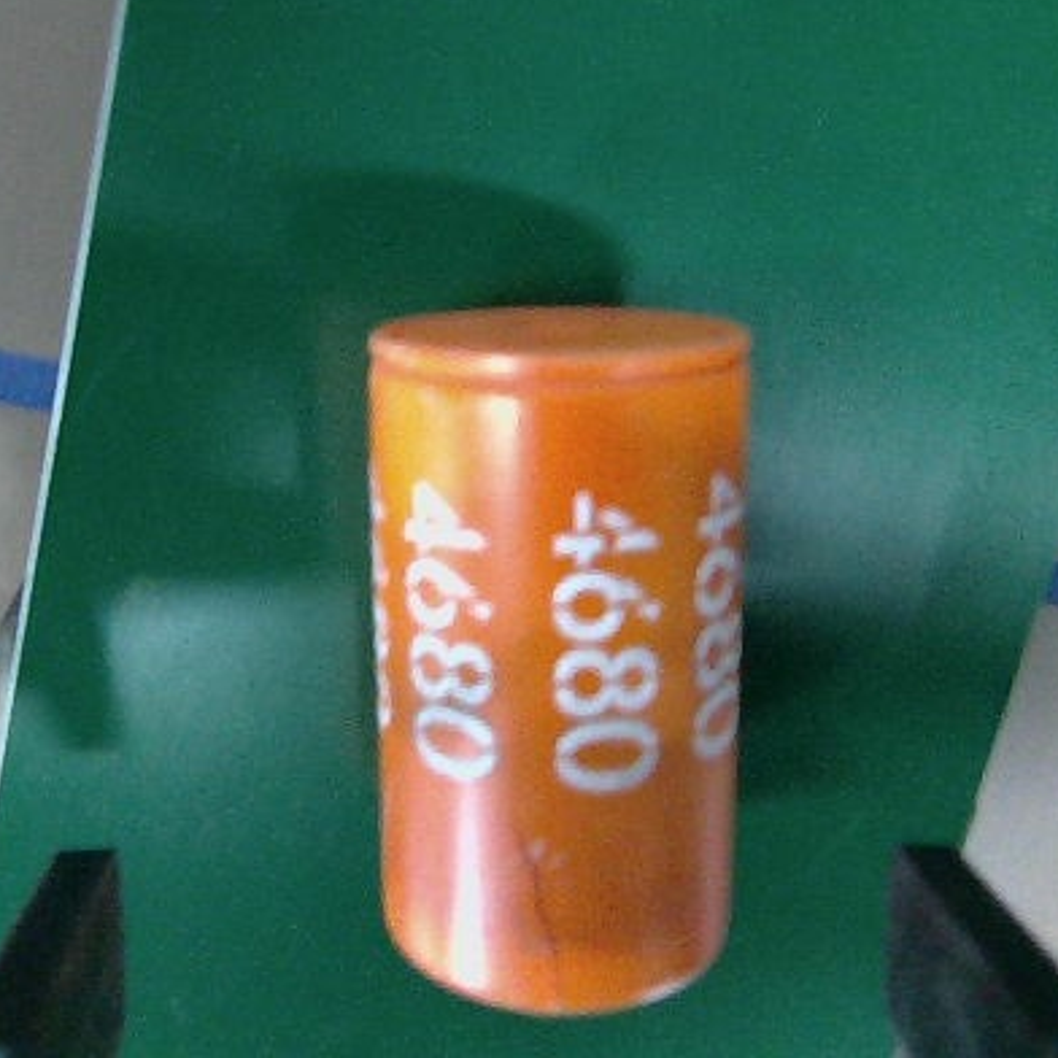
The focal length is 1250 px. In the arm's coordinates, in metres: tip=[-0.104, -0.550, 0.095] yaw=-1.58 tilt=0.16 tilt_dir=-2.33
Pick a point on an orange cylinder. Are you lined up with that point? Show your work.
Orange cylinder: at (557, 449)
Where the gripper would land: (508, 863)
Offset right in the image ≈ 0.002 m
Offset up in the image ≈ 0.058 m
Image right, in the arm's axes = (cos(yaw), sin(yaw)) = (cos(-1.58), sin(-1.58)) = (-0.009, -1.000)
Image up, in the arm's axes = (-sin(yaw), cos(yaw)) = (1.000, -0.009)
Move = offset right * image right + offset up * image up = 0.002 * (-0.009, -1.000) + 0.058 * (1.000, -0.009) = (0.058, -0.003) m
Target = tip + move = (-0.104, -0.550) + (0.058, -0.003) = (-0.046, -0.553) m
Distance to move = sqrt(0.058^2 + (-0.003)^2) = 0.058 m
Lined up (within 0.02 m)? 0.058 >= 0.02, so no
